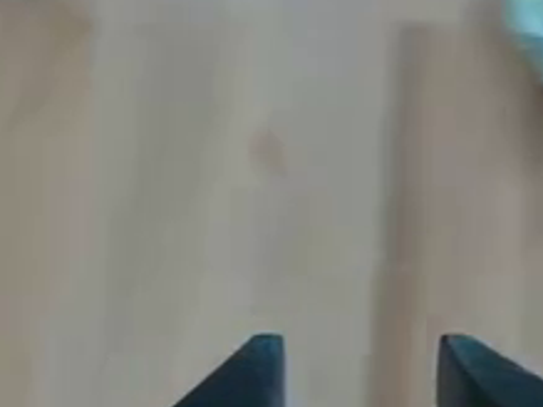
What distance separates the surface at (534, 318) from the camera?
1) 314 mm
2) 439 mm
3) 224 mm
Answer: 3)
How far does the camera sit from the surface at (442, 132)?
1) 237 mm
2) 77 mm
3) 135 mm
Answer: 1)
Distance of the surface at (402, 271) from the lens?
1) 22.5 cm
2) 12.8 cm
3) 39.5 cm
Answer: 1)
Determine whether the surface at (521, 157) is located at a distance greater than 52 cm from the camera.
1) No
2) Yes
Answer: 1)
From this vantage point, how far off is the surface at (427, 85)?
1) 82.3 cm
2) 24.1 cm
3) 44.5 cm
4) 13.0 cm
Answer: 2)
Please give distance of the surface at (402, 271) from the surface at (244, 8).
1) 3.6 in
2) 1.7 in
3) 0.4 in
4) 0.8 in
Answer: 1)
